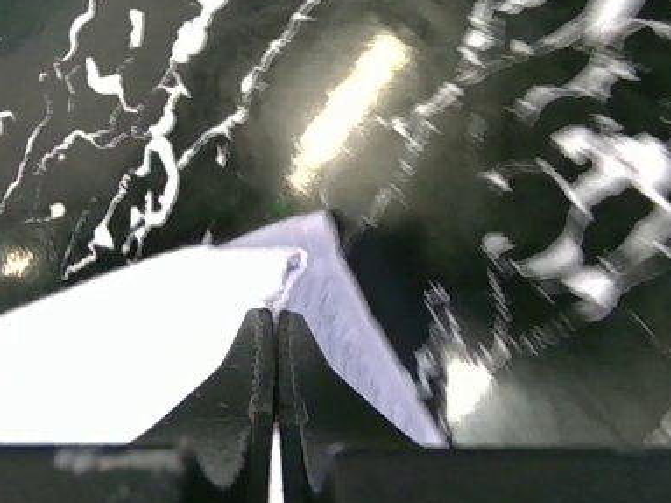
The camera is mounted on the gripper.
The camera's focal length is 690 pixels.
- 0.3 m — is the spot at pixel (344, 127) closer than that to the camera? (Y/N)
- Y
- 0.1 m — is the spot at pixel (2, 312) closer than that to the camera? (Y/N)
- N
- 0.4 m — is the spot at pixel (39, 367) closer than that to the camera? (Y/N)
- Y
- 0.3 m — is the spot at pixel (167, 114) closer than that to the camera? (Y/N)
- Y
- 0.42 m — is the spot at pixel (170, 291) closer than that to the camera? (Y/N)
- Y
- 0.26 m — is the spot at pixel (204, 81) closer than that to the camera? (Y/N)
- Y
